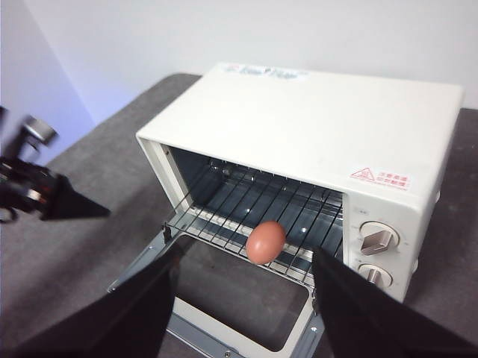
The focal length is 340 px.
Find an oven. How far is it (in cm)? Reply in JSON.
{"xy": [334, 156], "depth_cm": 34.4}
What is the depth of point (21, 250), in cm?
62.8
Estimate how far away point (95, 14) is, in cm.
100.9
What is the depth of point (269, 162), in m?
0.358
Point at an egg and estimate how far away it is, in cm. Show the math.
Location: (266, 240)
Endpoints: (249, 258), (282, 226)
Span in the image = sqrt((282 - 249)**2 + (258 - 226)**2) = 46 px
Real span ~ 5.9 cm
Depth = focal length * real span / span in the image = 340 * 5.9 / 46 = 43.6 cm
